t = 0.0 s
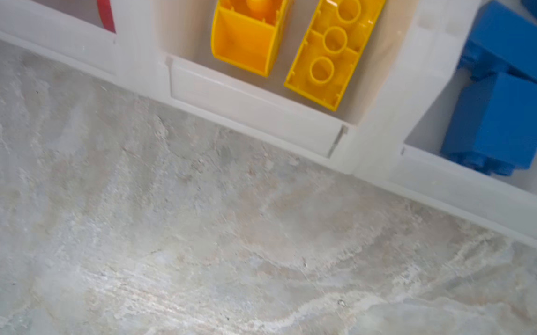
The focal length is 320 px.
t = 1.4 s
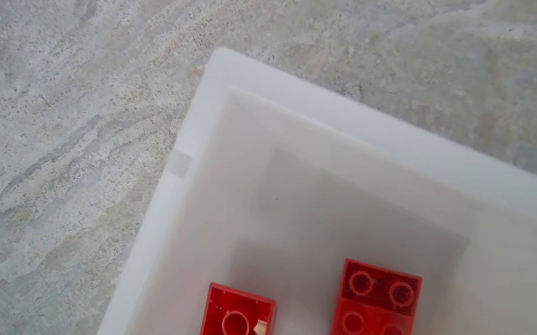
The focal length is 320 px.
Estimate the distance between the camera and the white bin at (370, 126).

roughly 8.5 cm

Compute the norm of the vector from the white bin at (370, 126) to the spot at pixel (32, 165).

roughly 21.8 cm

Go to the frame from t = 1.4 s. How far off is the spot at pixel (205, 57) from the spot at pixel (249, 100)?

roughly 10.2 cm

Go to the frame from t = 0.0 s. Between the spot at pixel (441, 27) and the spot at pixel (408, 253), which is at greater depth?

the spot at pixel (408, 253)

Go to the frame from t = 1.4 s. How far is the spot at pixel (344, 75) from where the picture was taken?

roughly 16.9 cm

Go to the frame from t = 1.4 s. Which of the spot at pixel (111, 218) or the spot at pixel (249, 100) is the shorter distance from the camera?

the spot at pixel (249, 100)

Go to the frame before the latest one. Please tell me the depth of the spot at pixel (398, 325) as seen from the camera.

roughly 20.0 cm

